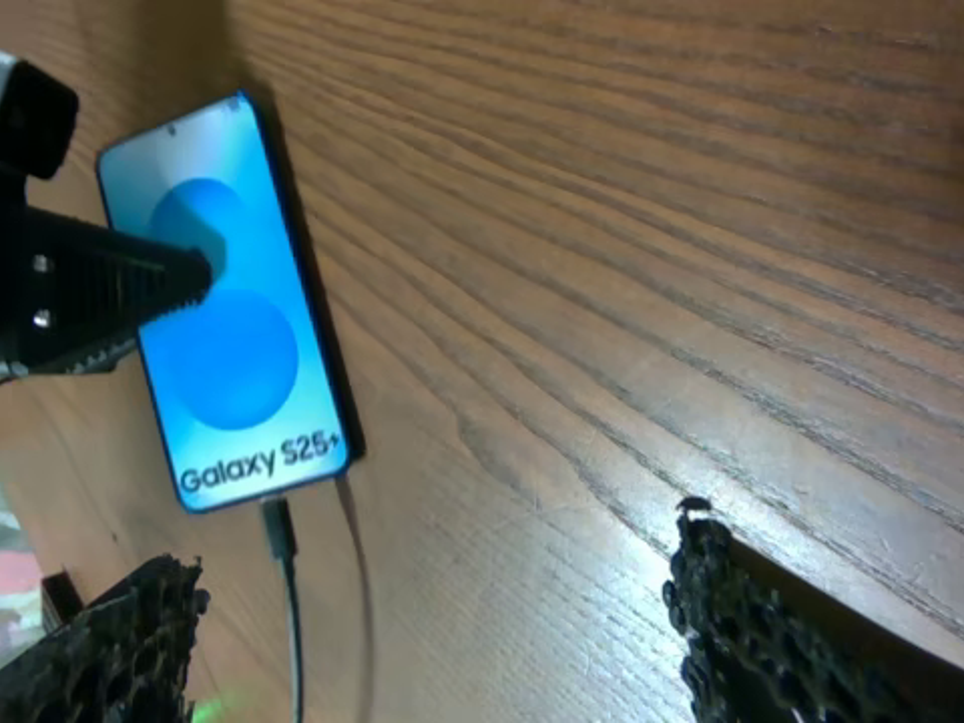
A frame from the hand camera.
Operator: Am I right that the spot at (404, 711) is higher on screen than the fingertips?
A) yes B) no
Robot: B) no
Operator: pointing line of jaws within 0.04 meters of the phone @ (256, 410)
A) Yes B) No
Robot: B) No
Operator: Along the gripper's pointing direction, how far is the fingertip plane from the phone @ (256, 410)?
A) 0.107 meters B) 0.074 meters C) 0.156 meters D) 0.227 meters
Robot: C) 0.156 meters
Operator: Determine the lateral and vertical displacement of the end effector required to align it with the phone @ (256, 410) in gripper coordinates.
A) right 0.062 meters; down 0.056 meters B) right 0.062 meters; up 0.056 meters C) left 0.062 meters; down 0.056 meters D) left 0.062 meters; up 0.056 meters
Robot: C) left 0.062 meters; down 0.056 meters
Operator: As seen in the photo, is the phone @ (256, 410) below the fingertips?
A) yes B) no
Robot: B) no
